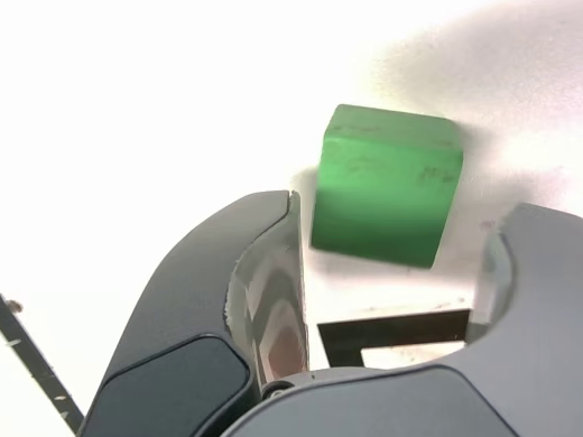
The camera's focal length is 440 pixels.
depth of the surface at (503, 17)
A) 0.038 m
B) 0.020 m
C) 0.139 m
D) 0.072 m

C

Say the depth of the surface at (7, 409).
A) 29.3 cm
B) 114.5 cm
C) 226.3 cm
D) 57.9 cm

A

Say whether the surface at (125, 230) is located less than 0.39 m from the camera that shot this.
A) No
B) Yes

B

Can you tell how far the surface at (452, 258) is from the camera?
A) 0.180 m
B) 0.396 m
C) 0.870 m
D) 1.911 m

A

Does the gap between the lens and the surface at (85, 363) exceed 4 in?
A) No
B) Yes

B

